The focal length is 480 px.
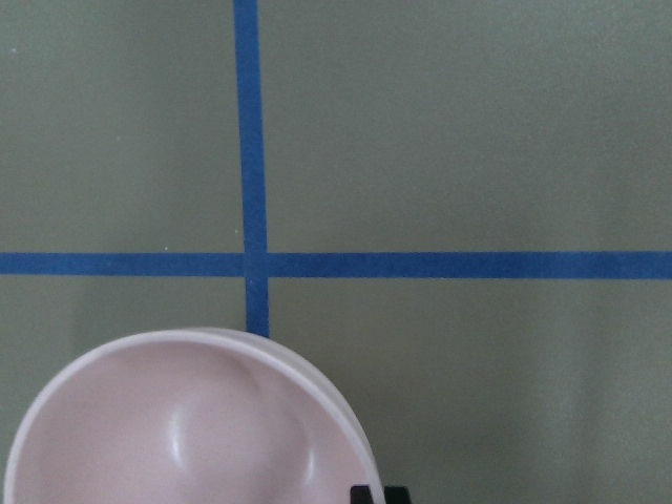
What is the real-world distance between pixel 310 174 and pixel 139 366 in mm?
98

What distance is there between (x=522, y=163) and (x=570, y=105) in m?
0.03

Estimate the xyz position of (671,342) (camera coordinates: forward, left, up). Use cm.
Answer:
(17.5, -12.2, -3.4)

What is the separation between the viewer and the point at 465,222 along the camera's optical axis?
186 mm

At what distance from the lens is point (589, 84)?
175mm

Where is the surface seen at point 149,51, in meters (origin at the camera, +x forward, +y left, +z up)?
(0.205, 0.079, 0.084)

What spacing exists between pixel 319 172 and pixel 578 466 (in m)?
0.15

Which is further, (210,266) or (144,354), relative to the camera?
(210,266)

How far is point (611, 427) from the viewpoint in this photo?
181mm

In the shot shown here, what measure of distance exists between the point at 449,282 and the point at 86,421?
0.471 ft

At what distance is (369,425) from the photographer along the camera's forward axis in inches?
7.79

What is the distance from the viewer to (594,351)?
180 mm

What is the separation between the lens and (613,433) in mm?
181

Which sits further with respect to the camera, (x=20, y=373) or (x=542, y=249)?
(x=20, y=373)

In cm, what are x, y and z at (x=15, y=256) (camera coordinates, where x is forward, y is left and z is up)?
(22.3, 14.8, -0.3)

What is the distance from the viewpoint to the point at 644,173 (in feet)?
0.57

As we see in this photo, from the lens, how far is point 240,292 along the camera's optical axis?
204 mm

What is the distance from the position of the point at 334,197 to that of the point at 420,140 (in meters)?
0.04

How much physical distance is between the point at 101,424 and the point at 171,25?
16.1 centimetres

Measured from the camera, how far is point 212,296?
20.7 centimetres
